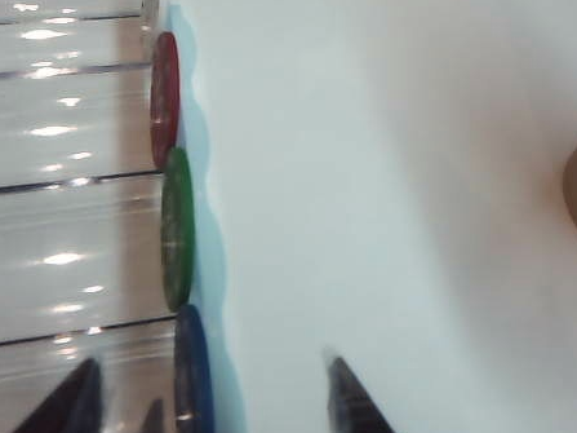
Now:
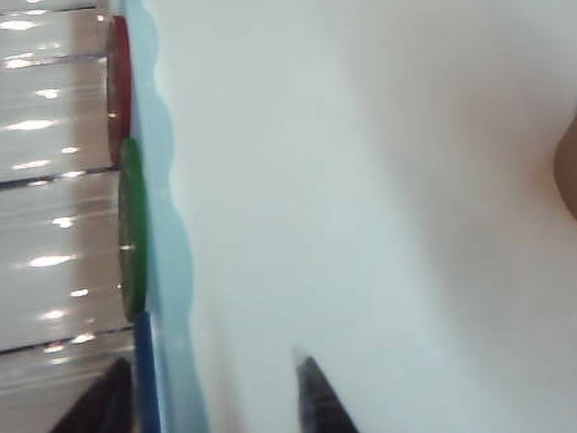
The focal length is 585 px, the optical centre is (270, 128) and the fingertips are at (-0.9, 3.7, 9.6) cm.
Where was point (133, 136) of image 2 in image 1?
[179, 144]
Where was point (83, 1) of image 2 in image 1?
[128, 11]
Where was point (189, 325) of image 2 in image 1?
[222, 316]
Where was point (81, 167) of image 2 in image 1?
[128, 169]
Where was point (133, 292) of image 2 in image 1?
[180, 285]
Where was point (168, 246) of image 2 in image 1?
[207, 243]
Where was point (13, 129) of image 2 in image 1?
[65, 131]
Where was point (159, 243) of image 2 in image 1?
[200, 241]
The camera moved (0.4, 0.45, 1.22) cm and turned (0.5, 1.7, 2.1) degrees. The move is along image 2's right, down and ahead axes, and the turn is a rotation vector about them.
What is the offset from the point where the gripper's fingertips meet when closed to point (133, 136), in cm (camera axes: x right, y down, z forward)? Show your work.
In image 1: (179, 144)
Lens distortion: small
Without the rotation = (179, 144) rotated by (-0.5, -1.7, -2.1) degrees = (162, 153)
Disparity in x = 162 − 133 = 29 px
Pixels from centre = 162 − 270 = -108 px
Depth = (focal length × move right − pixels from centre × move ahead) / disparity = (585 × 0.4 − (-108) × 1.22) / 29 = (234 − (-131.76)) / 29 = 365.76 / 29 = 12.6 cm
Right of the camera = (x − centre x) × depth / focal length = (133 − 270) × 12.6 / 585 = -3.0 cm
Down from the camera = (y − centre y) × depth / focal length = (136 − 128) × 12.6 / 585 = 0.2 cm
From the fingertips = (right, down, depth) − fingertips = (-3.0, 0.2, 12.6) − (-0.9, 3.7, 9.6) = (-2.1, -3.5, 3.0) cm
Between the fingers? no
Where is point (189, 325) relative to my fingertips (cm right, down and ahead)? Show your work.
In image 1: (222, 316)
Lens distortion: small
Without the rotation = (222, 316) rotated by (-0.5, -1.7, -2.1) degrees = (211, 324)
Disparity in x = 211 − 189 = 22 px
Pixels from centre = 211 − 270 = -59 px
Depth = (focal length × move right − pixels from centre × move ahead) / disparity = (585 × 0.4 − (-59) × 1.22) / 22 = (234 − (-71.98)) / 22 = 305.98 / 22 = 13.9 cm
Right of the camera = (x − centre x) × depth / focal length = (189 − 270) × 13.9 / 585 = -1.9 cm
Down from the camera = (y − centre y) × depth / focal length = (325 − 128) × 13.9 / 585 = 4.7 cm
From the fingertips = (right, down, depth) − fingertips = (-1.9, 4.7, 13.9) − (-0.9, 3.7, 9.6) = (-1.0, 1.0, 4.3) cm
Between the fingers? no
